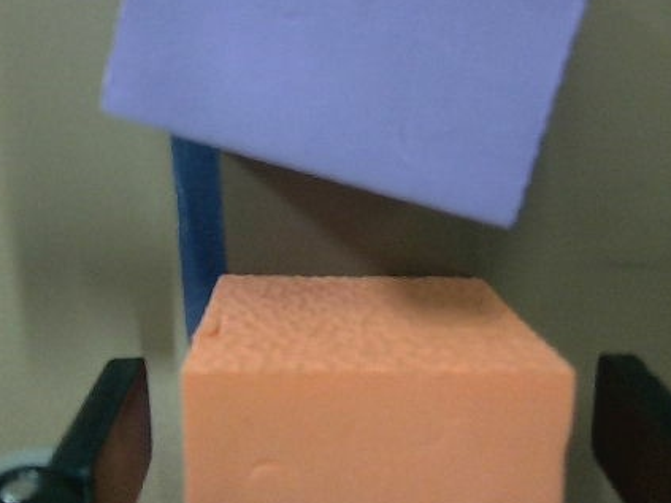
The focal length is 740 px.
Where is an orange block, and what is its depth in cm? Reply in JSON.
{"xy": [376, 422], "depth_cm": 11.1}
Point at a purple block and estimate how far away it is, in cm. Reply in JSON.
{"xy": [352, 10], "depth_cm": 9.7}
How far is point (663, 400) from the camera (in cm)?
12.3
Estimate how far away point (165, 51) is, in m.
0.098
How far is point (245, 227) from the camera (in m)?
0.166
